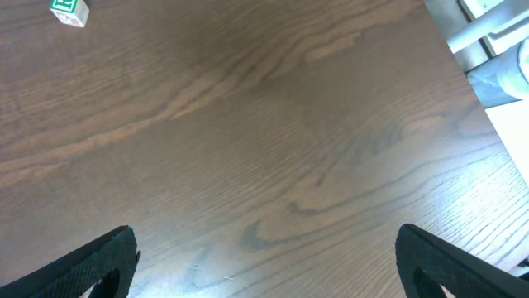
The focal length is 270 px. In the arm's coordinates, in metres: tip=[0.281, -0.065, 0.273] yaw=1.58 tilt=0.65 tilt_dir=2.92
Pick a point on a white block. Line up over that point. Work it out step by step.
White block: at (78, 12)
Spot straight below the gripper: (226, 214)
Gap right in the image ≈ -0.207 m
Gap up in the image ≈ 0.262 m
Image right, in the arm's axes = (cos(yaw), sin(yaw)) = (cos(1.58), sin(1.58)) = (-0.009, 1.000)
Image up, in the arm's axes = (-sin(yaw), cos(yaw)) = (-1.000, -0.009)
Move = gap right * image right + gap up * image up = -0.207 * (-0.009, 1.000) + 0.262 * (-1.000, -0.009) = (-0.260, -0.209) m
Goal = tip + move = (0.281, -0.065) + (-0.260, -0.209) = (0.021, -0.274) m
Distance to move = sqrt((-0.260)^2 + (-0.209)^2) = 0.334 m
Lined up before the move (within 0.02 m)? 0.334 >= 0.02, so no
